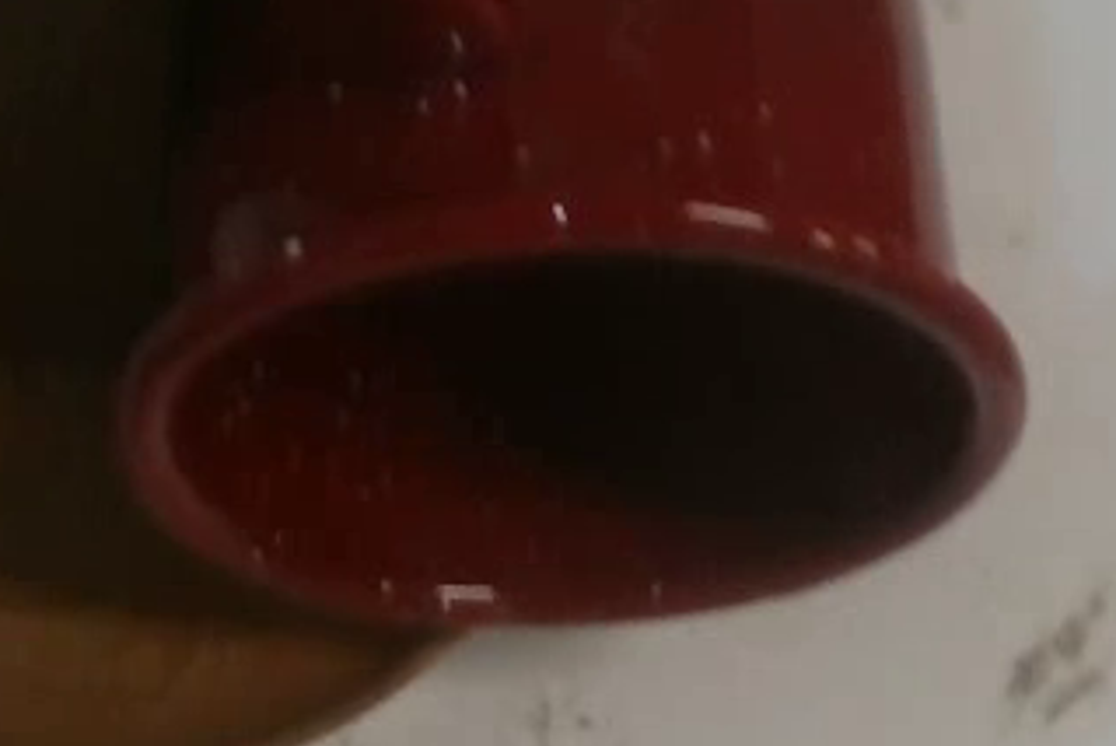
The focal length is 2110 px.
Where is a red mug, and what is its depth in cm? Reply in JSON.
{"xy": [578, 316], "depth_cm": 29.0}
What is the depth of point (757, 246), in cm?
19.4
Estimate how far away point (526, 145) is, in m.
0.195
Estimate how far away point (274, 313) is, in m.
0.200
